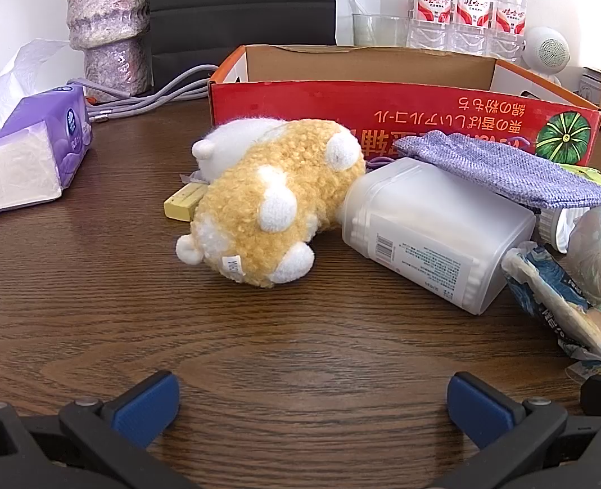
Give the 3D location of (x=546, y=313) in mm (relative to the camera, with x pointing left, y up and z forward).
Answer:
(-104, -28, 155)

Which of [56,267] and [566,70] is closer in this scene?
[56,267]

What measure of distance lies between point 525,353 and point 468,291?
0.04 metres

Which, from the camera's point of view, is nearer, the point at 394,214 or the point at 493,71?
the point at 394,214

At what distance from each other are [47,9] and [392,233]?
73.0cm

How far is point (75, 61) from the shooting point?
0.60m

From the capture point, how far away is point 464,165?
0.731 feet

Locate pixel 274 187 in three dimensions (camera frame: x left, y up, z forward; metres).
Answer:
(0.011, 0.025, 0.183)

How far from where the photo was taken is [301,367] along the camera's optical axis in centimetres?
16.4

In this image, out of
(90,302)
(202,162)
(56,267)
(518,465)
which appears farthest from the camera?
(202,162)

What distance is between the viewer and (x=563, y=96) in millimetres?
334

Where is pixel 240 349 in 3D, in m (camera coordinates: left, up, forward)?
(0.026, -0.044, 0.172)

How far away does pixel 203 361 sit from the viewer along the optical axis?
166mm

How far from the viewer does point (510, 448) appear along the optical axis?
0.224ft

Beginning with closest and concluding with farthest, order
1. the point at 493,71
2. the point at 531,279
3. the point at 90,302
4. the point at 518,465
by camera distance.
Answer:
1. the point at 518,465
2. the point at 531,279
3. the point at 90,302
4. the point at 493,71

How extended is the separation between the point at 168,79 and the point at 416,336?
50.7cm

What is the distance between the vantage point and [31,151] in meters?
0.26

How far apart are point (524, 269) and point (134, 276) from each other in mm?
190

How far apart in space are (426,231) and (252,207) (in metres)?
0.08

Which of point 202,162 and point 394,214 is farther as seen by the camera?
point 202,162

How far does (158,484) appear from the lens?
6.1 centimetres

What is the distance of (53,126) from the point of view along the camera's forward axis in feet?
0.91

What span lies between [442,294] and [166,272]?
140 millimetres
